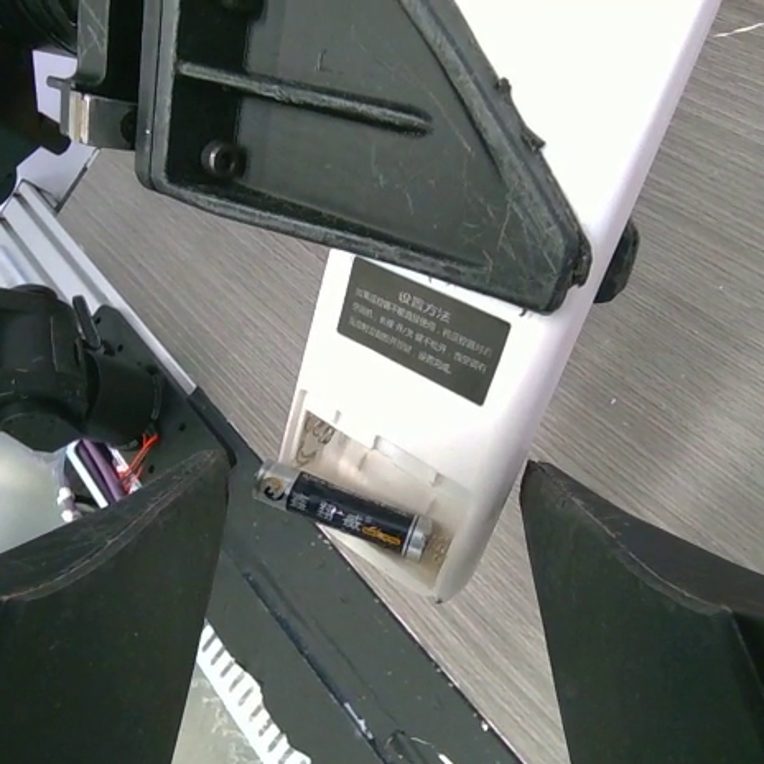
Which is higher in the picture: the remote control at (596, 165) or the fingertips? The remote control at (596, 165)
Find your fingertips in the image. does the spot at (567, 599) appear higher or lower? Lower
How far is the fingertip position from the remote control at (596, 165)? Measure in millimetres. Approx. 81 mm
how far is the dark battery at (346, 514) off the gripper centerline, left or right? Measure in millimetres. 6 mm left
